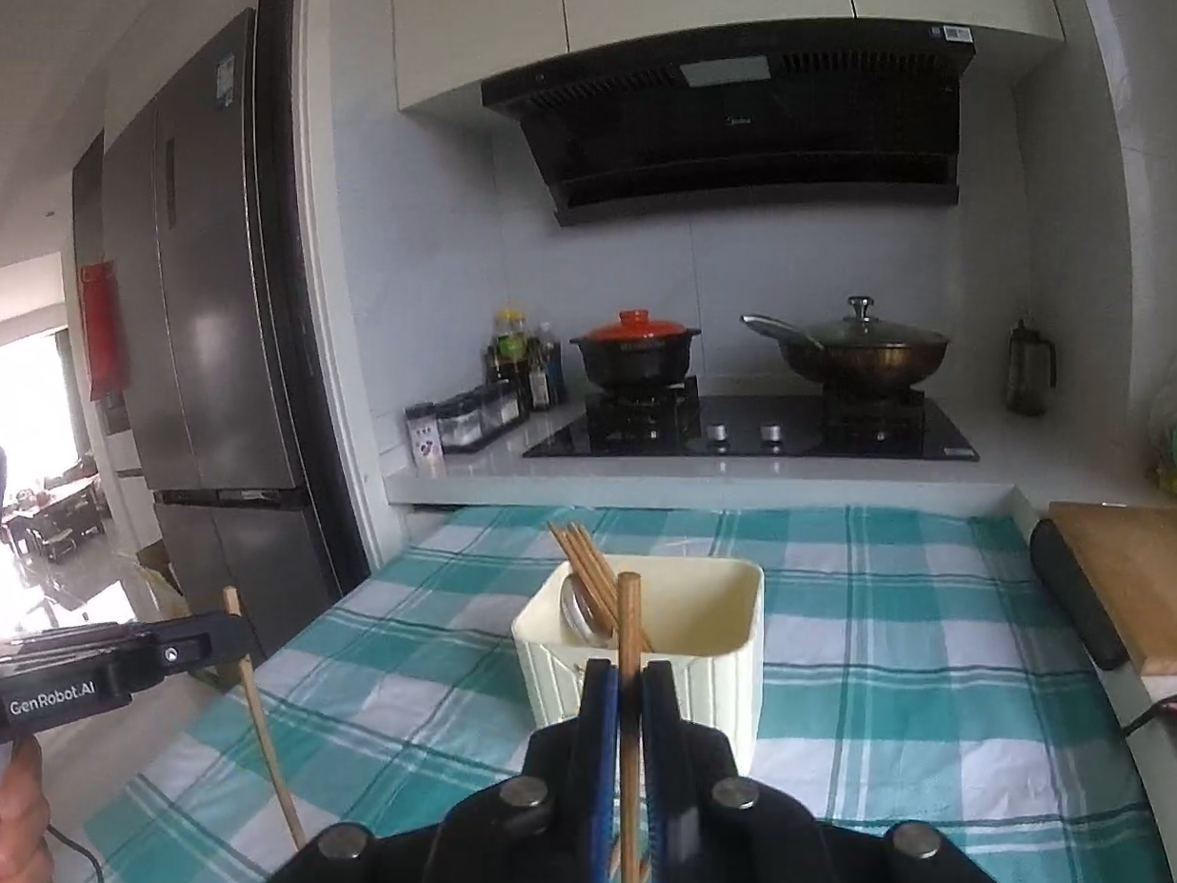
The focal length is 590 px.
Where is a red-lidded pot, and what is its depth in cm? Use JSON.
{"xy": [636, 352], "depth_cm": 102.6}
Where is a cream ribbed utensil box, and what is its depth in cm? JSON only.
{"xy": [706, 607], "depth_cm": 45.9}
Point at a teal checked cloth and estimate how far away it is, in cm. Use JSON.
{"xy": [927, 684], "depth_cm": 44.3}
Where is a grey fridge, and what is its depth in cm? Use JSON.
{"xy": [208, 400], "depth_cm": 104.3}
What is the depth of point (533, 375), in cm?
133.7
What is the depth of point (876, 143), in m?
0.89
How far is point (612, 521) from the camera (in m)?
0.84
